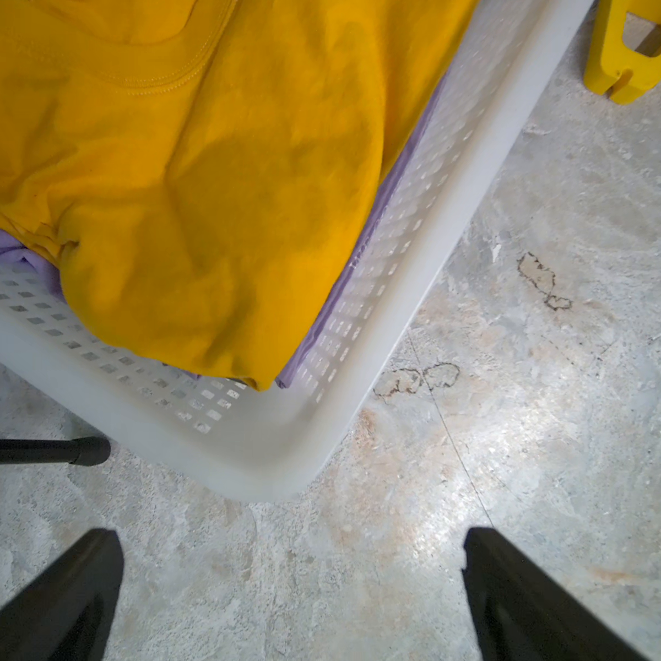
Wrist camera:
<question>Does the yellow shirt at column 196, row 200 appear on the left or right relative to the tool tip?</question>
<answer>Left.</answer>
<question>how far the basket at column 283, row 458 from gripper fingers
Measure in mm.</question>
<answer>58 millimeters.</answer>
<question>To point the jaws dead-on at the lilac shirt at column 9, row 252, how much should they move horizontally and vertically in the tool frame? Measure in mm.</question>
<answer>Left by 147 millimeters, up by 36 millimeters.</answer>
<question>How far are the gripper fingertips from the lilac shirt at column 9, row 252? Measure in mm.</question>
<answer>197 millimeters.</answer>
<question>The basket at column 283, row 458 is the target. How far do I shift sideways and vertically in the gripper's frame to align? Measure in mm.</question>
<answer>Left by 4 millimeters, down by 24 millimeters.</answer>
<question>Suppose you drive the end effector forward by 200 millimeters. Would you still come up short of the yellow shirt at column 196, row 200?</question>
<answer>Nope.</answer>
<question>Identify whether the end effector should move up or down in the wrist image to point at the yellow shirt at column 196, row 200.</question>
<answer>Up.</answer>
